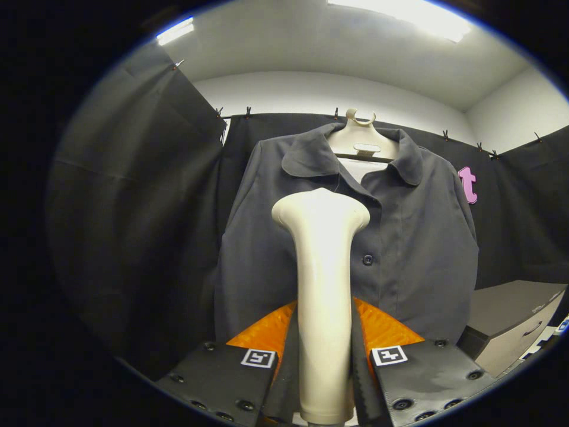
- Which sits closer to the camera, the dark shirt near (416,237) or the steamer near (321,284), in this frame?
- The steamer.
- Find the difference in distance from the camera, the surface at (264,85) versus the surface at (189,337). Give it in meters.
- Approximately 1.27 m.
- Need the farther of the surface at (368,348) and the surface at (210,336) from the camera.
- The surface at (210,336) sits farther back.
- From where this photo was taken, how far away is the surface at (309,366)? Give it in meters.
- Close to 0.07 m.
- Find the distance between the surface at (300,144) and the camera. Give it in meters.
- 0.33 m.
